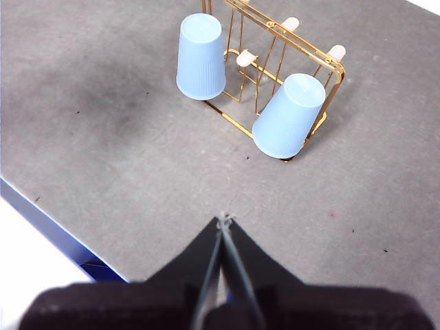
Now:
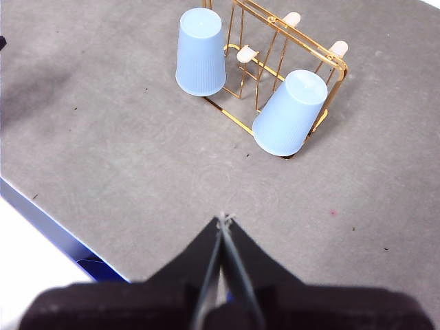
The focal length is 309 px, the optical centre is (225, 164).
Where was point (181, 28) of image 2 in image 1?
[182, 33]
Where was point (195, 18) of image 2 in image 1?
[195, 24]
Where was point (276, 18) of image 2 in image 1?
[275, 23]
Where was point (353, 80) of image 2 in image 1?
[352, 84]
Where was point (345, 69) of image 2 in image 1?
[343, 73]
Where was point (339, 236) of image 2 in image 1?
[338, 237]
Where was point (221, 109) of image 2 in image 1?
[221, 113]
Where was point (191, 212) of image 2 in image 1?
[191, 214]
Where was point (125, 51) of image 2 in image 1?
[127, 56]
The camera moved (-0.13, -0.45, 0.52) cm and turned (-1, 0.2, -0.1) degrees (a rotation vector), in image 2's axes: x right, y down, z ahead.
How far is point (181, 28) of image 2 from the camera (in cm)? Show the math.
Same point in image 1: (182, 33)
Lens distortion: small
Corrected for the turn = (182, 33) rotated by (1, -0.2, 0.1) degrees = (181, 26)
Disparity in y = 26 - 28 = -2 px, too small to triangulate
Depth ≈ 40.2 cm
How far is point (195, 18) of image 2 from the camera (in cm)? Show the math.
Same point in image 1: (195, 24)
Lens distortion: small
Corrected for the turn = (195, 24) rotated by (1, -0.2, 0.1) degrees = (194, 17)
Disparity in x = 194 - 195 = -1 px, too small to triangulate
Depth ≈ 40.4 cm
